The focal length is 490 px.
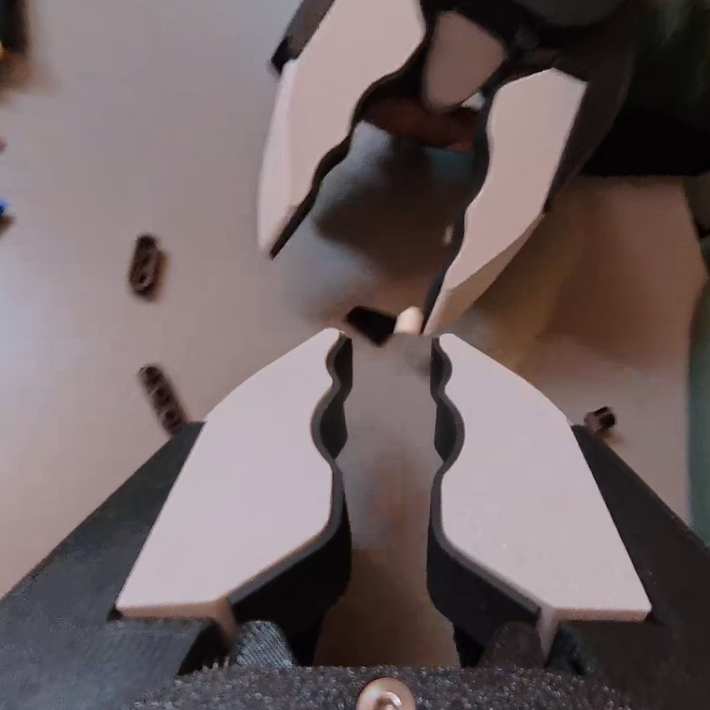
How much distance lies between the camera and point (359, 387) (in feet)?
0.576

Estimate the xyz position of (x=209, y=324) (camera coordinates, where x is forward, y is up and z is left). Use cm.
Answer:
(17.5, 1.0, 4.9)

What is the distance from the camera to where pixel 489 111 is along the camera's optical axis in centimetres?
15.4

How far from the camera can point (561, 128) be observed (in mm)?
155

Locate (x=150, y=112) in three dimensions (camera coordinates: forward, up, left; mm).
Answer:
(219, 101, 84)

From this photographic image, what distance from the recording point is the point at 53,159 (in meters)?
0.195

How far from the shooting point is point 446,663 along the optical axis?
137mm

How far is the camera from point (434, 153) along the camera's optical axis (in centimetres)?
25.2

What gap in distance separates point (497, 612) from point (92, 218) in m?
0.186

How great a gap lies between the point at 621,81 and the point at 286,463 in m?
0.160

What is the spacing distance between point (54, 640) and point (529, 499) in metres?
0.066

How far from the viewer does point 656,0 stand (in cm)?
23.0

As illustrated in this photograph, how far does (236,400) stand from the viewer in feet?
0.329

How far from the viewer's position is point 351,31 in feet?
0.491

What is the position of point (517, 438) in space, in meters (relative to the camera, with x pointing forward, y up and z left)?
(0.087, -0.016, -0.030)

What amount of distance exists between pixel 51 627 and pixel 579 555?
0.225 feet
